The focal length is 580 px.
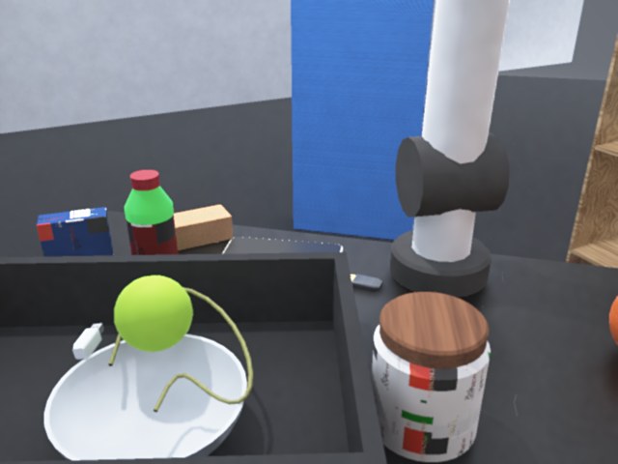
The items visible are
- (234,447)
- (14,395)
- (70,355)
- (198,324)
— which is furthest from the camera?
(198,324)

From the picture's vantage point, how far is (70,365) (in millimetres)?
521

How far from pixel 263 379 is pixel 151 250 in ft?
0.72

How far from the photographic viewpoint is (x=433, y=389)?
1.283ft

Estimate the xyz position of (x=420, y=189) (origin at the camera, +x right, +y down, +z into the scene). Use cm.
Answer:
(11.1, -4.2, 57.7)

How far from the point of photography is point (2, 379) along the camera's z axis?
0.51 metres

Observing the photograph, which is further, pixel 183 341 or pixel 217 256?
pixel 217 256

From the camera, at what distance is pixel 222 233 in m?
0.74

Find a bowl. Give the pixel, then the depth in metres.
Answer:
(129, 393), 0.476 metres

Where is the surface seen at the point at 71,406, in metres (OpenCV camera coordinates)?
(-0.180, 0.132, 0.440)

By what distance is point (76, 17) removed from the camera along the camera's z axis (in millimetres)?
3174

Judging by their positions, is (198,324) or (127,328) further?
(198,324)

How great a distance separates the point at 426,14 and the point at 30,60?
236.9 centimetres

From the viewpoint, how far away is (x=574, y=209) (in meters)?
2.31

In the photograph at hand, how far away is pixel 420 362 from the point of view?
0.39 metres

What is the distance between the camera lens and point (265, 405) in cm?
47.7

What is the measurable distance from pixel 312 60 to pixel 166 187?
0.98 metres

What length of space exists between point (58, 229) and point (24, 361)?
6.01 inches

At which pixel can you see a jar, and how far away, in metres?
(430, 375), 0.389 metres
